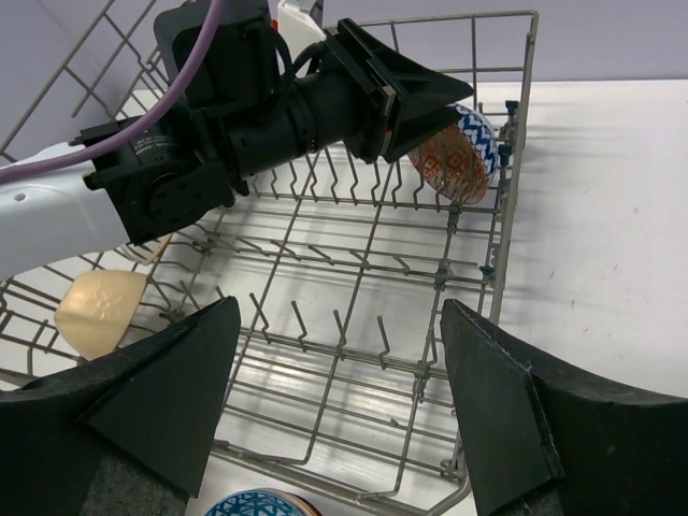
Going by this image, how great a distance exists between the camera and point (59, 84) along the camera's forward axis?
2.514 ft

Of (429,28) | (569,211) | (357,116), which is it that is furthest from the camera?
(429,28)

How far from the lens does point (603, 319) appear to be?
0.412 m

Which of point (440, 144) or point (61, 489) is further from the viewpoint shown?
point (440, 144)

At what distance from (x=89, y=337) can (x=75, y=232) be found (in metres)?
0.228

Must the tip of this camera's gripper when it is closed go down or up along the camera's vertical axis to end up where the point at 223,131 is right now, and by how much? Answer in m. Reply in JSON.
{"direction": "up", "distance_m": 0.101}

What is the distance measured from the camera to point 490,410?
0.310 feet

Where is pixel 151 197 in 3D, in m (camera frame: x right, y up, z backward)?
(-0.129, 0.037, -0.268)

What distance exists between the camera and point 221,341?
5.12 inches

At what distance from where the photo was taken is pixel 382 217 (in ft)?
1.699

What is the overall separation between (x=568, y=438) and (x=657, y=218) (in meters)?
0.488

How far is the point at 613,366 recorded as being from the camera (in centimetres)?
39.1

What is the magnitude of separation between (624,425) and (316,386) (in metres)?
0.416

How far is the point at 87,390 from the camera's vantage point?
0.228 feet

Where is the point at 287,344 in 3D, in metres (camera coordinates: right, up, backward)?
(-0.072, -0.098, -0.465)

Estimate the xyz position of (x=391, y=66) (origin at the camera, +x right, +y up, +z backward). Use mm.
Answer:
(32, 154, -344)

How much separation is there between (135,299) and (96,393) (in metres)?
0.440

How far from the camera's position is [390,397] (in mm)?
417

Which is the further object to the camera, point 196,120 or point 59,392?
point 196,120

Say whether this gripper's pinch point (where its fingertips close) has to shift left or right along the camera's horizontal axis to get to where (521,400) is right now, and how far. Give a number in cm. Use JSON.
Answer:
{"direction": "right", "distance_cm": 3.6}

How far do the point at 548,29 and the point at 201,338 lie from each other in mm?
574

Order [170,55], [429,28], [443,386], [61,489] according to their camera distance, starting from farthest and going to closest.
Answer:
[429,28] > [443,386] > [170,55] > [61,489]

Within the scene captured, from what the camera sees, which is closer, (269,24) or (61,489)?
(61,489)

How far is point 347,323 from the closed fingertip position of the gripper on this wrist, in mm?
318

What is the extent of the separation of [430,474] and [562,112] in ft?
1.519

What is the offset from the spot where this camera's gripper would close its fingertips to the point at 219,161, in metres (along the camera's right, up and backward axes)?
(-0.085, 0.082, -0.136)

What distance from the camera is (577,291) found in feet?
1.416
